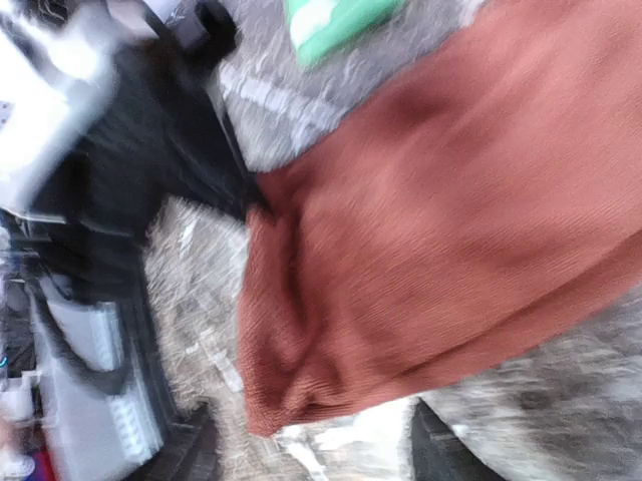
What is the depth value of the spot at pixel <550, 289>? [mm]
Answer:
101 millimeters
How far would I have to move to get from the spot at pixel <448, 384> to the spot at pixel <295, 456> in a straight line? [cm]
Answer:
10.1 centimeters
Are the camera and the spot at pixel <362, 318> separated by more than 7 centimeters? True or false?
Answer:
True
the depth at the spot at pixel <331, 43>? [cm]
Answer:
20.0 centimeters
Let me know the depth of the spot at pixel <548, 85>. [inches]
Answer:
4.2 inches
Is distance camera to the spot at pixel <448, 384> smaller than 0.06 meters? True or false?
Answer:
False
